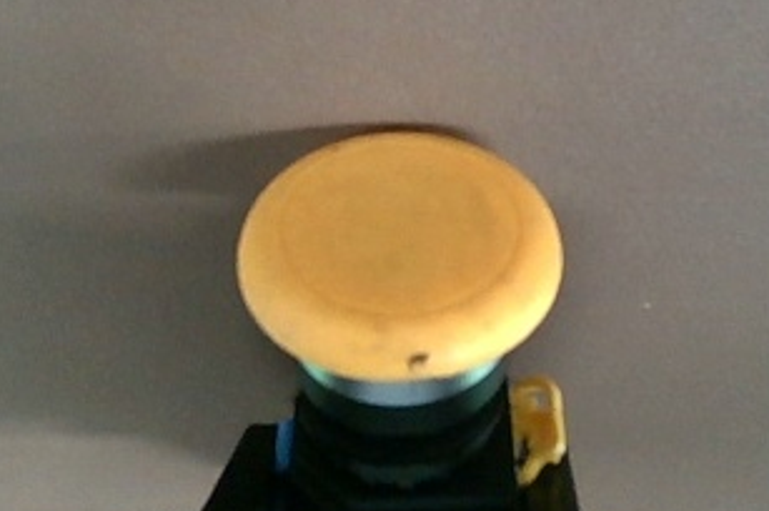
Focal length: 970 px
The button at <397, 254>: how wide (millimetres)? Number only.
38
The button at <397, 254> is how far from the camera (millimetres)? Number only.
112
